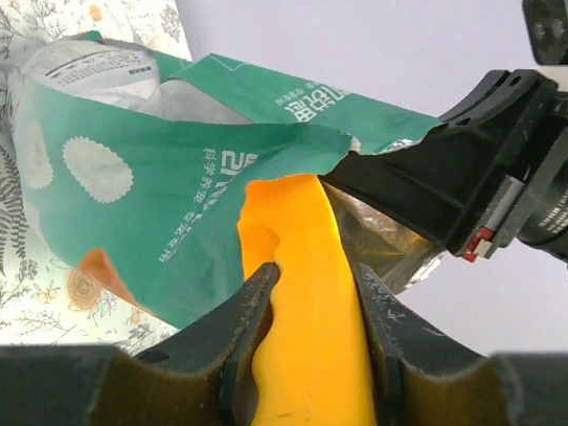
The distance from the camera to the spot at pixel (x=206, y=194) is 227 mm.
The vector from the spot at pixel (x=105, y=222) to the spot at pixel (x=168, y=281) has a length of 58 mm.
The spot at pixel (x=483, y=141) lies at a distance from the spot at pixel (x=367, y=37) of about 529 mm.
